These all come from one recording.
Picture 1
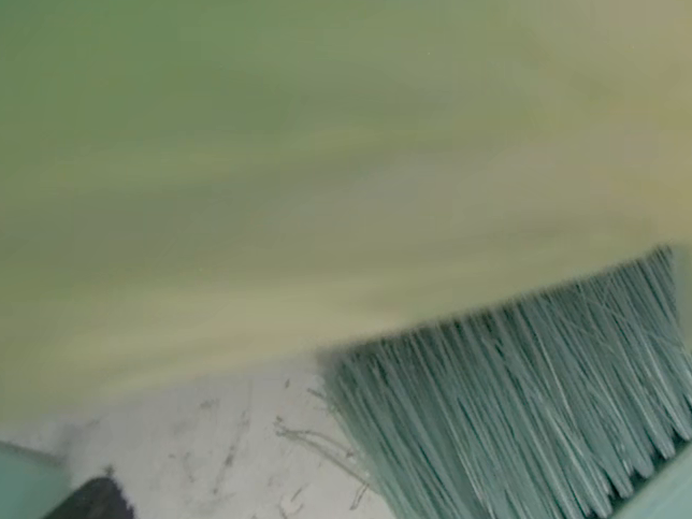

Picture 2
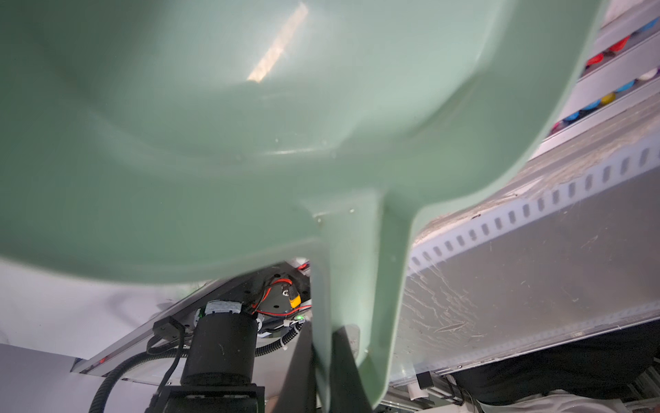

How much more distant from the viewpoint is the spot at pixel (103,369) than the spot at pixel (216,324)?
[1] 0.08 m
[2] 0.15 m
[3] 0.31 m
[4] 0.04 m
2
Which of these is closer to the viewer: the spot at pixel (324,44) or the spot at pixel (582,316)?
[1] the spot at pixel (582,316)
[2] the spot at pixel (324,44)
2
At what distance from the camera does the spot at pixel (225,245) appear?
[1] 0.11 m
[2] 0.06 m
2
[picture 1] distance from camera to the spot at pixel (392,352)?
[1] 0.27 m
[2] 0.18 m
2
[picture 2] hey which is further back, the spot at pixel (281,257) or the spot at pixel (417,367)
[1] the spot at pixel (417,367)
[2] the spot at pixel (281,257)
1
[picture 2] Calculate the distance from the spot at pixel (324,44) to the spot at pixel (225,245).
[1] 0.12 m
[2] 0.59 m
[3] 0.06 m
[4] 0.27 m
3
